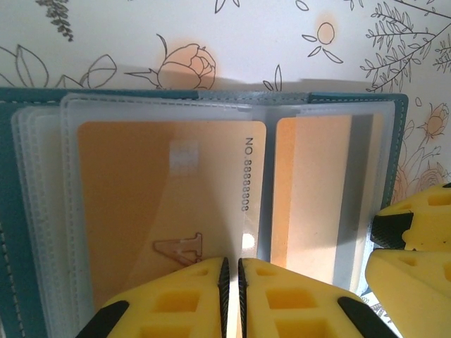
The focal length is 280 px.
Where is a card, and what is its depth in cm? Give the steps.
Pixel: (173, 188)
Edge pixels: (85, 215), (258, 214)
Size in the image = √((258 - 85)² + (215 - 214)²) = 173 px
Real size ≈ 5.3 cm
Depth = focal length × real size / size in the image = 280 × 5.3 / 173 = 8.6 cm
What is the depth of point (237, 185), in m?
0.088
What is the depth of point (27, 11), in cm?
6.6
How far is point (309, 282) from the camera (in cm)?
7.1
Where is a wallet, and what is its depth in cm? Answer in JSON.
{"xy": [129, 186], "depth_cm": 7.5}
